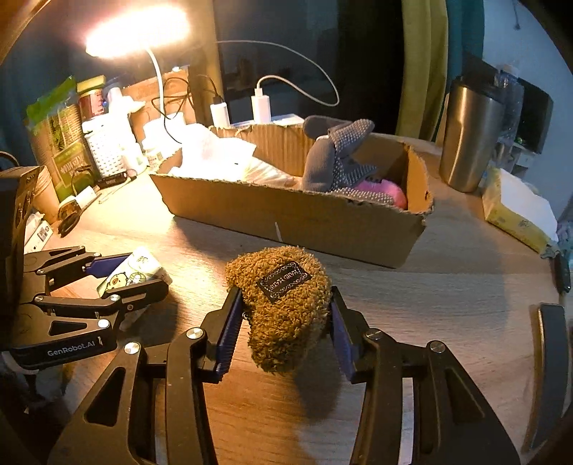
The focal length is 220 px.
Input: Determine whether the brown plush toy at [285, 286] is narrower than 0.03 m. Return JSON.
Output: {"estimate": false}
